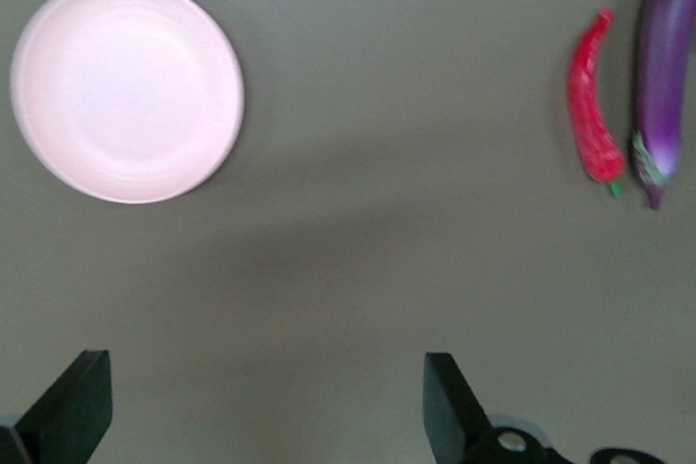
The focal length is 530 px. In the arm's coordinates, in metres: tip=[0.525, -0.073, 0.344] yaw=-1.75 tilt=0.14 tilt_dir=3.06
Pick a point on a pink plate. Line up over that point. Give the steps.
Pink plate: pixel (129, 85)
Going straight down, the gripper lands at: (286, 145)
Gap right in the picture ≈ -0.140 m
Gap up in the picture ≈ 0.061 m
Picture right, in the arm's axes = (cos(yaw), sin(yaw)) = (cos(-1.75), sin(-1.75)) = (-0.178, -0.984)
Picture up, in the arm's axes = (-sin(yaw), cos(yaw)) = (0.984, -0.178)
Move = gap right * picture right + gap up * picture up = -0.140 * (-0.178, -0.984) + 0.061 * (0.984, -0.178) = (0.085, 0.127) m
New position = tip + move = (0.525, -0.073) + (0.085, 0.127) = (0.610, 0.054) m
Distance to move = sqrt(0.085^2 + 0.127^2) = 0.153 m
Already lined up (within 0.02 m)? 0.153 >= 0.02, so no
